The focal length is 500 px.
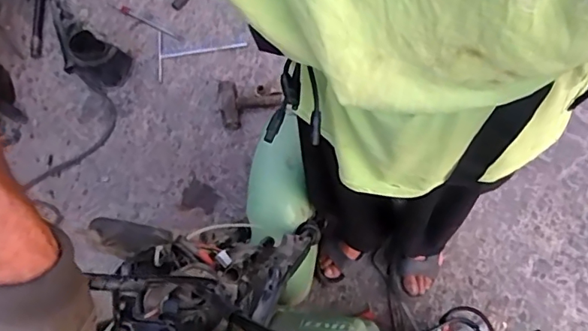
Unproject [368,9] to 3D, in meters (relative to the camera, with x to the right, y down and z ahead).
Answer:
(0.047, -0.099, 0.315)

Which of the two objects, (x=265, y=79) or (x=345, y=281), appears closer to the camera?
(x=345, y=281)

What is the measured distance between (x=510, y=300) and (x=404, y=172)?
2.923 ft

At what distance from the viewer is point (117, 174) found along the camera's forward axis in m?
1.48

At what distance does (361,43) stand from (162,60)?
1.36m

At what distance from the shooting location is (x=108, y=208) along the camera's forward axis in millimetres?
1463

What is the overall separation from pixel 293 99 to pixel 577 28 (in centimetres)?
23.9

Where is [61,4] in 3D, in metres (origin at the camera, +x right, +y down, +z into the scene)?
(-0.788, -0.549, 1.739)

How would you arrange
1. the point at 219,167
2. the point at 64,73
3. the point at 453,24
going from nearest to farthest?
the point at 453,24 → the point at 219,167 → the point at 64,73

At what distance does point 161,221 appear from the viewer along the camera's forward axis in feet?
4.64

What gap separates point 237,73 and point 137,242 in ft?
3.37

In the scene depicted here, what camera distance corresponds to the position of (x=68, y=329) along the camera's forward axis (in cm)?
35.7

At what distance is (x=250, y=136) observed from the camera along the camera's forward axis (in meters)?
1.48

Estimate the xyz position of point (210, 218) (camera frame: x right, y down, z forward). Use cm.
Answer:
(-22.9, 14.5, 141.0)

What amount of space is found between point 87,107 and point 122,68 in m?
0.17

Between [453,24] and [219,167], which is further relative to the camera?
[219,167]

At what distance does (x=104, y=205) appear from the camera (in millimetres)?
1484

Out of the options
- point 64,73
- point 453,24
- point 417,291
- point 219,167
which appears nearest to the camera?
point 453,24

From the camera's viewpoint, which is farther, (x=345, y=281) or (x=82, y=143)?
(x=82, y=143)

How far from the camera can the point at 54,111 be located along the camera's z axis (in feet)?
5.24

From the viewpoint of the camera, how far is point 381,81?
0.38 metres

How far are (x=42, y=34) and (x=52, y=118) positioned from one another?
32.1 cm

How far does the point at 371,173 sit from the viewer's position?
1.908 ft
